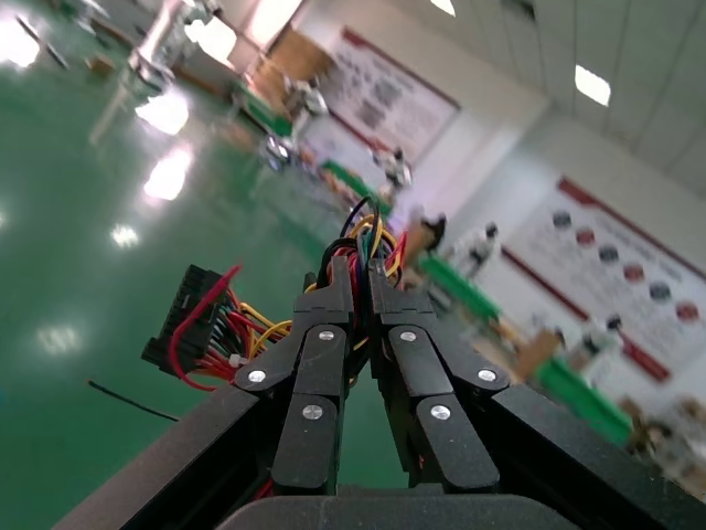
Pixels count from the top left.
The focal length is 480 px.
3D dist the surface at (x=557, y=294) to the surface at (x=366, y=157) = 13.4 feet
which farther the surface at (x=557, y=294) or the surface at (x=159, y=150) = The surface at (x=557, y=294)
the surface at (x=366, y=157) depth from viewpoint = 29.6 feet
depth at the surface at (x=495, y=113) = 28.1 feet
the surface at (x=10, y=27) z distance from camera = 14.8 feet
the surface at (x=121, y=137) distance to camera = 13.8 feet
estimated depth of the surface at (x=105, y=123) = 13.8 feet
